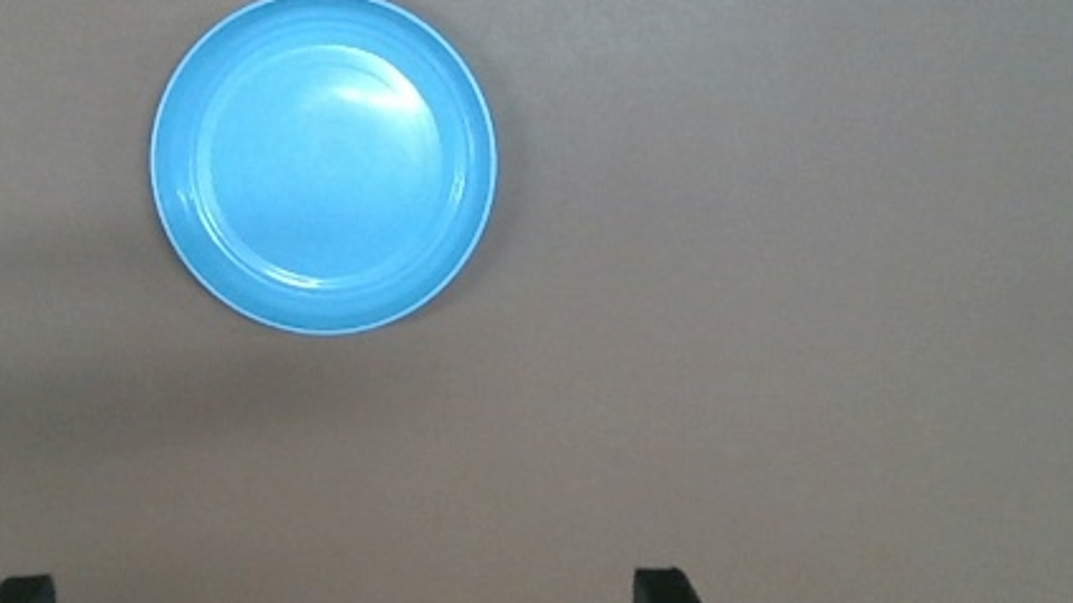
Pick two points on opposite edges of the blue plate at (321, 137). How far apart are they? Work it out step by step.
Real span ≈ 19.7 cm
Edges: (152, 162), (496, 162)
Span in the image = 496 − 152 = 344 px
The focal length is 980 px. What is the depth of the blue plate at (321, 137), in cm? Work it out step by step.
Distance from the camera = focal length × real span / span in the image = 980 × 19.7 / 344 = 56.1 cm
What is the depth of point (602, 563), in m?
0.617
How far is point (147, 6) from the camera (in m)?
0.570
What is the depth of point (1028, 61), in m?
0.576
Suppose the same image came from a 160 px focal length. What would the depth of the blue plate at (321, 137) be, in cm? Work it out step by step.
Distance from the camera = focal length × real span / span in the image = 160 × 19.7 / 344 = 9.2 cm
